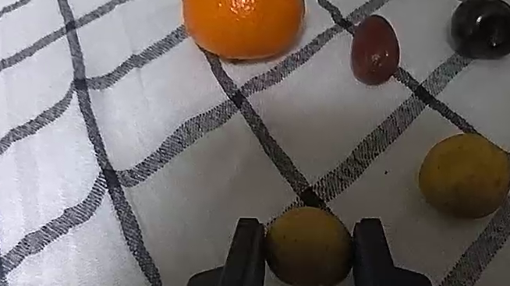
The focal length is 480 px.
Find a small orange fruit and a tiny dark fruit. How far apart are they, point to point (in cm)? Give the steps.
Small orange fruit: at (242, 11), depth ≈ 17.0 cm
Tiny dark fruit: at (484, 22), depth ≈ 17.7 cm
Gap in the image plane ≈ 9.3 cm
Depth gap = 17.7 − 17.0 = 0.7 cm
Total distance = √(gap in the image plane² + depth gap²) = √(9.3² + 0.7²) = 9.3 cm
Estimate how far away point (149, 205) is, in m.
0.150
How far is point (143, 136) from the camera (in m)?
0.170
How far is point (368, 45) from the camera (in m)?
0.179
